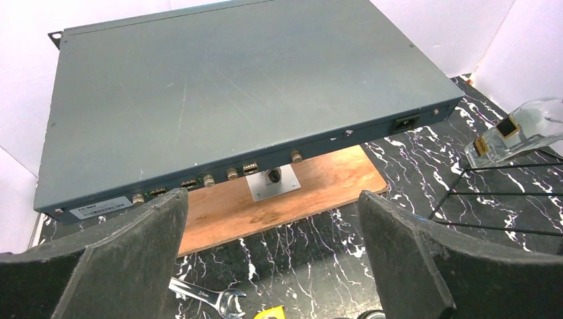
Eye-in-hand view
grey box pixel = x=226, y=92
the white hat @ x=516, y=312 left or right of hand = White hat not visible.
